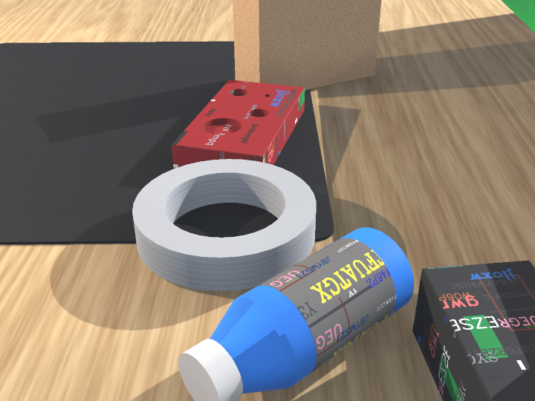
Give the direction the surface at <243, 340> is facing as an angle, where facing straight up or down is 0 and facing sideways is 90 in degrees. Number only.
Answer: 31
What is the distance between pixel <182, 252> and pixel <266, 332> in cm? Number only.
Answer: 9
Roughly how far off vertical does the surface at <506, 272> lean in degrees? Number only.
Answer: 90
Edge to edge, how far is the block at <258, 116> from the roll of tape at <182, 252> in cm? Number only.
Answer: 1
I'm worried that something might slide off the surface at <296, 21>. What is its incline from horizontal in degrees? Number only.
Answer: 90
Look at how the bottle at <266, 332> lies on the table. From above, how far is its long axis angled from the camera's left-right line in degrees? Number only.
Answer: 42
